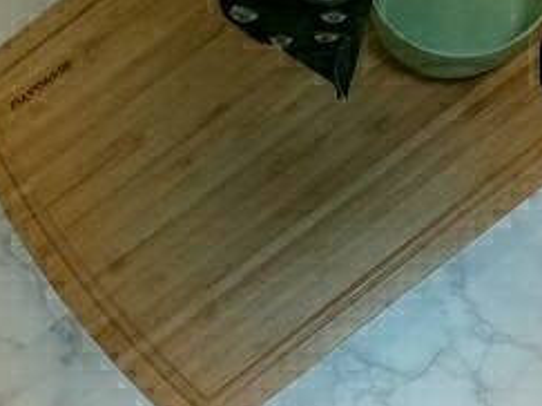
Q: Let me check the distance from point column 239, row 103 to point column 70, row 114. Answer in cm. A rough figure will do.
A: That's roughly 11 centimeters.
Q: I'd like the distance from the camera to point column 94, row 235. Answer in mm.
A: Looks like 455 millimeters.
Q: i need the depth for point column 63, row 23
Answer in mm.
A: Around 487 millimeters.
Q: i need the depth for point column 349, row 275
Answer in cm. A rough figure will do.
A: The camera is 43 centimeters from point column 349, row 275.
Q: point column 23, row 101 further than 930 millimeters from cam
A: no
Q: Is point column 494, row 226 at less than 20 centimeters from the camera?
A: no
